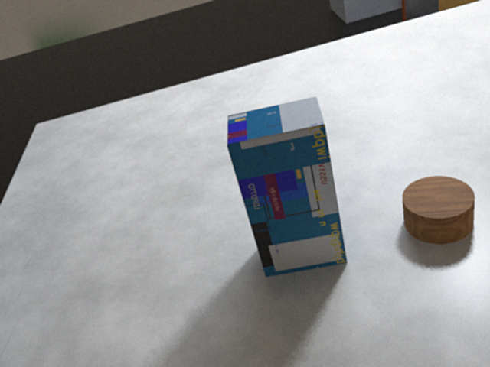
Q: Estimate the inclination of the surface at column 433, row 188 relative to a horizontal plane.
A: 0°.
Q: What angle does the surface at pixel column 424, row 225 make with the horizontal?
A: 90°.
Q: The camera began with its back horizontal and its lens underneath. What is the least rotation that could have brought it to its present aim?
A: 56°.
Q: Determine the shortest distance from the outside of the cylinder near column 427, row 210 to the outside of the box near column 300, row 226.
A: 55 mm.
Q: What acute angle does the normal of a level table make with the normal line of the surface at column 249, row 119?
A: 0°.
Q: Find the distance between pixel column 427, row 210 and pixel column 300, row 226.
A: 105 mm.
